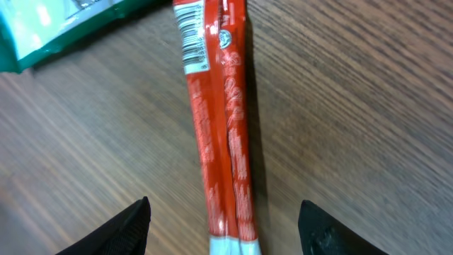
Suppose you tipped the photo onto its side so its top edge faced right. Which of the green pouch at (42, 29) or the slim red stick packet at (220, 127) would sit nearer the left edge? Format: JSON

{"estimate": "the slim red stick packet"}

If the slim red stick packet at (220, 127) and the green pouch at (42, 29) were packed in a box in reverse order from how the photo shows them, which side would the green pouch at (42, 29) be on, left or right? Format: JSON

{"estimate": "right"}

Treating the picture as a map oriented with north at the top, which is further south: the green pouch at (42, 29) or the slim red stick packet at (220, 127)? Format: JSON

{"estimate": "the slim red stick packet"}

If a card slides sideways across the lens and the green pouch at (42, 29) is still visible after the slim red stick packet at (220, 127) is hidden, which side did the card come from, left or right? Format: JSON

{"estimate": "right"}

